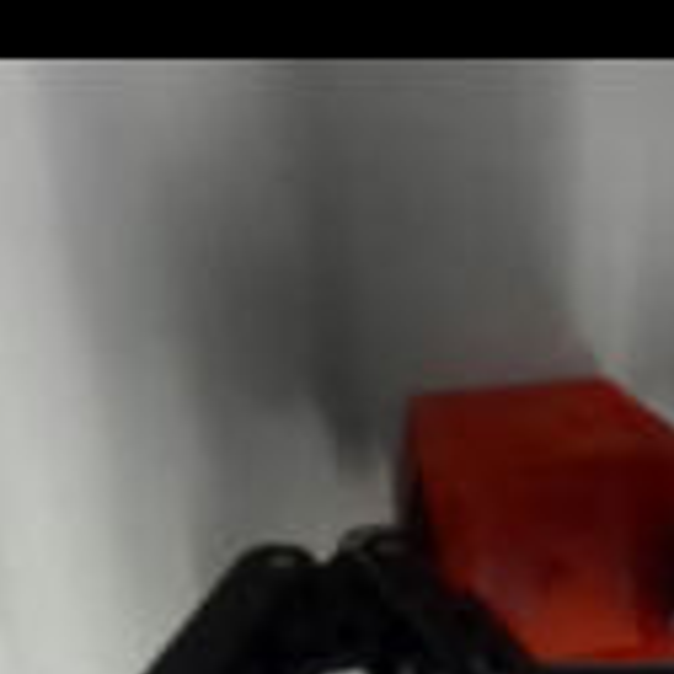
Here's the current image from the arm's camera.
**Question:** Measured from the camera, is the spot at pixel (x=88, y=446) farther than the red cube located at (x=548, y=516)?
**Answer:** yes

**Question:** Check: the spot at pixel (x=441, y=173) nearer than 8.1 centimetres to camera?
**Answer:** no

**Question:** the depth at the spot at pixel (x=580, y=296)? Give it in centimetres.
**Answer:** approx. 16.0 centimetres

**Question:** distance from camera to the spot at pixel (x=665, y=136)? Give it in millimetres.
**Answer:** approx. 152 millimetres

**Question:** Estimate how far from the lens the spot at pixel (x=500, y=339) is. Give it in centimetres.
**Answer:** approx. 16.3 centimetres

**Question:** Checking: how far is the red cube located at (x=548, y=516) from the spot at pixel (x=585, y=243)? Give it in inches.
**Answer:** approx. 3.0 inches

